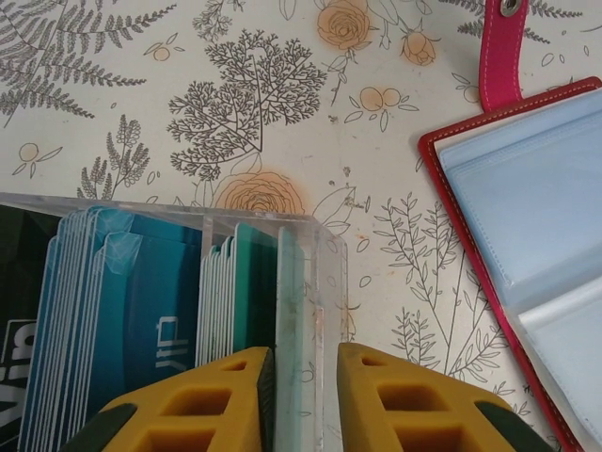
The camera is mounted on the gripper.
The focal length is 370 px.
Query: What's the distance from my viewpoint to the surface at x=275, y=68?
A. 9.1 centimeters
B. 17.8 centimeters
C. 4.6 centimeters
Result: B
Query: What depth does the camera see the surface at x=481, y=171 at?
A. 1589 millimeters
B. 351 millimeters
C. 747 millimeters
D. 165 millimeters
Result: D
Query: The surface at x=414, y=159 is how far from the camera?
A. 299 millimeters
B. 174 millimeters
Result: B
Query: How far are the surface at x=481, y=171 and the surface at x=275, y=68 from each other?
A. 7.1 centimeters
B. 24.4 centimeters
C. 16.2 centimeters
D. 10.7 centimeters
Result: D
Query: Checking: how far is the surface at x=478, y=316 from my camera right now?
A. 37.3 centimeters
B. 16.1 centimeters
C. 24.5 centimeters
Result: B
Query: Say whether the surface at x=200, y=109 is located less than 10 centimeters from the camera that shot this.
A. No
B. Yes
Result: A
